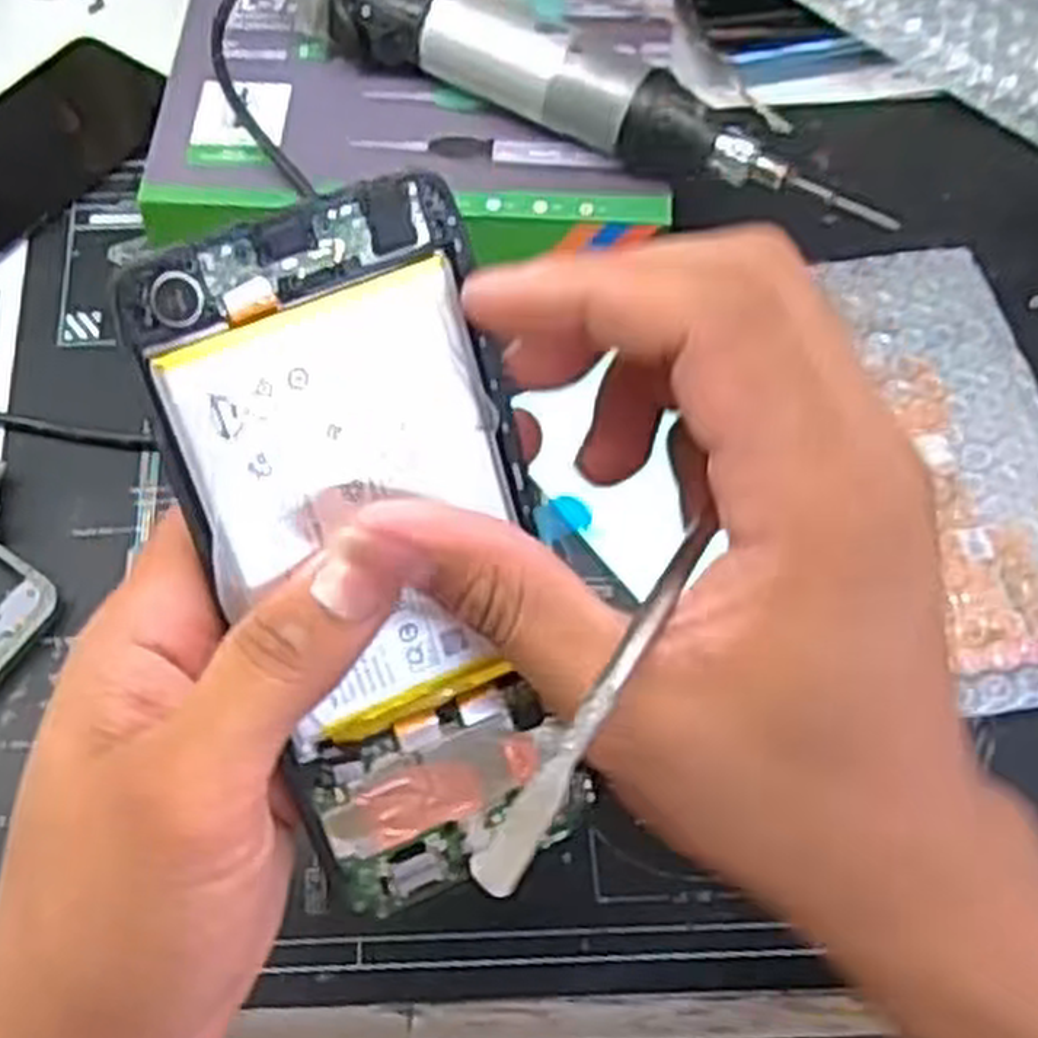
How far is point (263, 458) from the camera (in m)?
0.25
